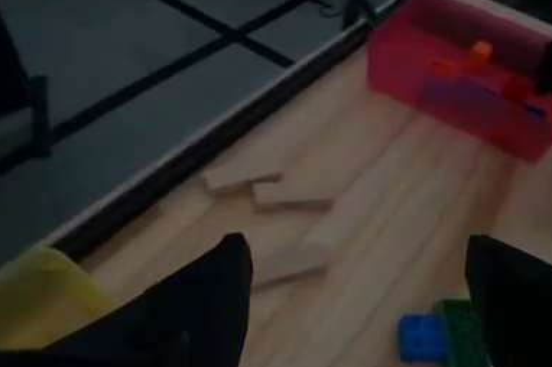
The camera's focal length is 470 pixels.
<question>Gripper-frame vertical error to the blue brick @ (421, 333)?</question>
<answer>down: 0.19 m</answer>
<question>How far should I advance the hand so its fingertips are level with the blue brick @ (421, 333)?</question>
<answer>0.21 m</answer>
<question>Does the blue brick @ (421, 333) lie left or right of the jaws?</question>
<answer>right</answer>
